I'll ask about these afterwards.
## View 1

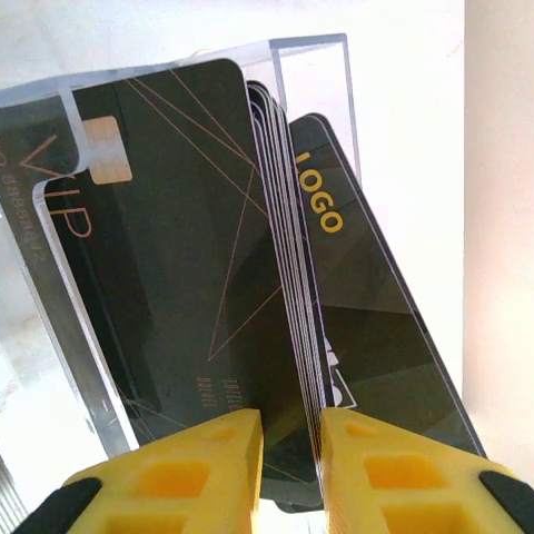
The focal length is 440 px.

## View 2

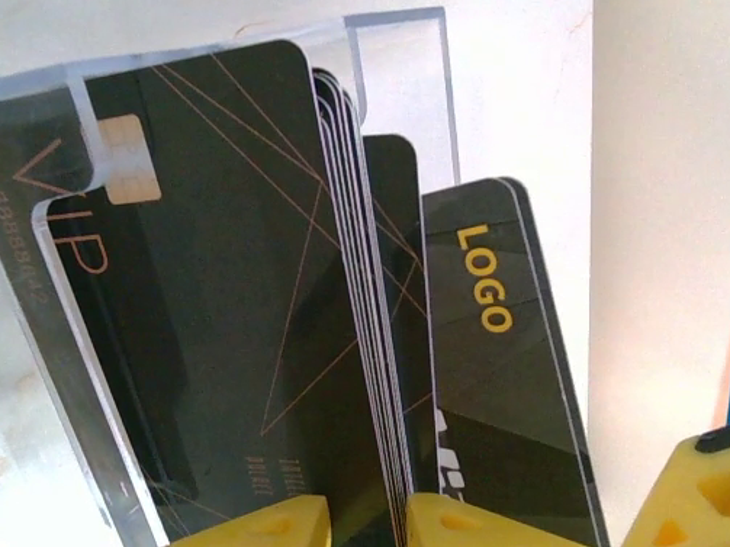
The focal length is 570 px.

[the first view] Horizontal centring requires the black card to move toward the right.
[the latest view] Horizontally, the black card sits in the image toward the left.
